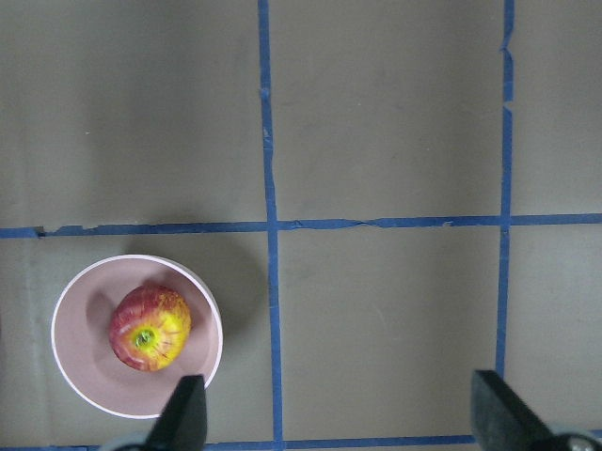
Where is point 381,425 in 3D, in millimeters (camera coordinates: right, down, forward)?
(80, 216, 463)

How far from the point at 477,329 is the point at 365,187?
190 millimetres

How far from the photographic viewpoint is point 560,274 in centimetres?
44.6

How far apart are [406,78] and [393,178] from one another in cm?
9.6

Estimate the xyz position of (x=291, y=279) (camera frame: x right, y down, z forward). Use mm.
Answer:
(-16, 58, 441)

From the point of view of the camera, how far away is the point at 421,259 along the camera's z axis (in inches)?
17.36

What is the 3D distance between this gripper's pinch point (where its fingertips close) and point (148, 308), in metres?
0.284

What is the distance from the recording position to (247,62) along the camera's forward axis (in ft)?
1.356

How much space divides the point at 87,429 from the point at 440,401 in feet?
1.237

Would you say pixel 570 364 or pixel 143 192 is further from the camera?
pixel 570 364

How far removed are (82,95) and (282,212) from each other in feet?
0.727

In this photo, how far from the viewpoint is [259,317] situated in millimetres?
446

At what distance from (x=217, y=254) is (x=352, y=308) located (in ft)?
0.485

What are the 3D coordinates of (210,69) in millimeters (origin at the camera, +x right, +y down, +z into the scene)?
(-92, -145, 414)

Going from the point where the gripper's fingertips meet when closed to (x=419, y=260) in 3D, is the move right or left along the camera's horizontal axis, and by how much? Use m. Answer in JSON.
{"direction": "right", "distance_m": 0.103}

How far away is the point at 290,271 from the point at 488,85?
26.6cm

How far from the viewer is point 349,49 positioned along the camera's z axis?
0.414m

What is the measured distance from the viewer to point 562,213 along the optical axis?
438 millimetres

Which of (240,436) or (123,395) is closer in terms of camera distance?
(123,395)

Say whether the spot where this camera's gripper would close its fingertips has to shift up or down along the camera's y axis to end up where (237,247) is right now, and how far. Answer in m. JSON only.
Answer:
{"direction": "up", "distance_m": 0.035}

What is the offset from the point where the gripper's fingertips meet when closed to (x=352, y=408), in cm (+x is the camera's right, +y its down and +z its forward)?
(3.8, 13.7, 30.0)

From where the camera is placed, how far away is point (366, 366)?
454mm

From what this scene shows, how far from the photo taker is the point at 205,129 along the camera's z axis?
421 millimetres

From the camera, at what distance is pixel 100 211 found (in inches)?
16.92

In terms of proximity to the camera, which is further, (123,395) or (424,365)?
(424,365)
